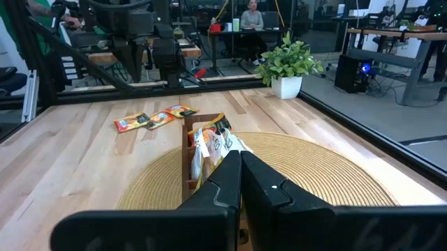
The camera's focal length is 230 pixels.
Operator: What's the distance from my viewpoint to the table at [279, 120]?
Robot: 54 cm
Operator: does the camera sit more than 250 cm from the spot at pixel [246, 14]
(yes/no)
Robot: Yes
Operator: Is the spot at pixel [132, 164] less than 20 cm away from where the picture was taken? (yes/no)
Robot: No
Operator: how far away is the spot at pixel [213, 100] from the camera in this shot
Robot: 68 cm
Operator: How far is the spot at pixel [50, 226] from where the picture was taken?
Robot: 27 cm
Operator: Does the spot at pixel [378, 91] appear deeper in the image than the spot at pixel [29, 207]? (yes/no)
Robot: Yes
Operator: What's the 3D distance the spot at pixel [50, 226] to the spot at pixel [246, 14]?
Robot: 354 cm
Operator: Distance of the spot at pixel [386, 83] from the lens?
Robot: 320 cm
